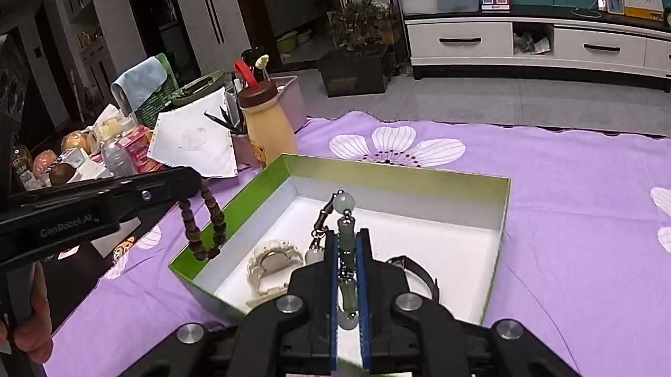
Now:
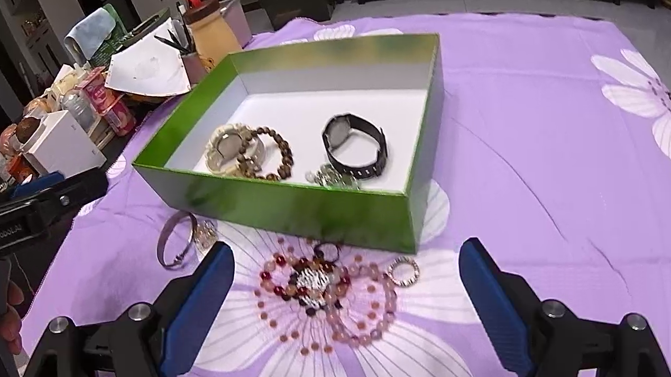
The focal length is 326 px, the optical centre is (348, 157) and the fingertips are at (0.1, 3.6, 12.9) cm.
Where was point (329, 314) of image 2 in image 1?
out of view
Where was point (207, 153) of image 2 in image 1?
[249, 265]
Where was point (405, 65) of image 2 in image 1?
[470, 204]
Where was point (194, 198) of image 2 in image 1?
[229, 313]
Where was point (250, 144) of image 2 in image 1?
[296, 261]
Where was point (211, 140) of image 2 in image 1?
[255, 254]
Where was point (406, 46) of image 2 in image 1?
[473, 186]
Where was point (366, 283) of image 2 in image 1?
out of view
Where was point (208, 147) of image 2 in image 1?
[251, 259]
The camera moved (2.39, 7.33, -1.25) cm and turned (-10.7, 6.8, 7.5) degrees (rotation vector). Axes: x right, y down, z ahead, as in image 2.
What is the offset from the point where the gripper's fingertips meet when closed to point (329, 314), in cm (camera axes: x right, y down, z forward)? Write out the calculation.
In image 1: out of view, so can't triangulate
Depth ≈ 20.7 cm
Right of the camera ≈ -1.3 cm
Down from the camera ≈ 10.9 cm
Offset = (right, down, depth) − fingertips = (-1.3, 10.9, 20.7) − (0.1, 3.6, 12.9) = (-1.4, 7.3, 7.8) cm
Would closing now pinch that exact spot? no
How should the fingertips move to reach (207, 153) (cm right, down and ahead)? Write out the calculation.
In image 1: (249, 265)
Lens distortion: too large to triangulate
Depth ≈ 32.9 cm
Right of the camera ≈ -15.2 cm
Down from the camera ≈ -0.4 cm
Offset = (right, down, depth) − fingertips = (-15.2, -0.4, 32.9) − (0.1, 3.6, 12.9) = (-15.3, -4.0, 20.0) cm
Would closing now pinch that exact spot? no
